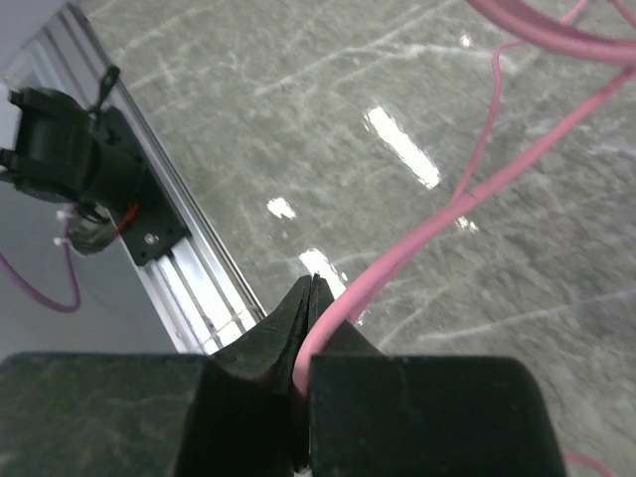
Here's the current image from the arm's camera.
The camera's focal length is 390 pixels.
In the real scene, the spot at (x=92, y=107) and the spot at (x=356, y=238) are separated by 355 mm, point to point.
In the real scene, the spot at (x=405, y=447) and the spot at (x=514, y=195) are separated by 329 mm, point to point.
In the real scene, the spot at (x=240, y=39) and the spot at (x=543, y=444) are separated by 479 mm, point to point.
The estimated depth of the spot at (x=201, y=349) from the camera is 386 mm.
